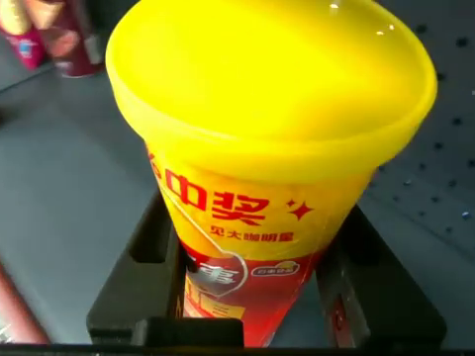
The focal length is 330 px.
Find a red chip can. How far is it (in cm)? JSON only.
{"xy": [49, 21], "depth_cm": 38.3}
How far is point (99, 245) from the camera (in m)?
0.296
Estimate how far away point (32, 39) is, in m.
0.455
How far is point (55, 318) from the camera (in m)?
0.256
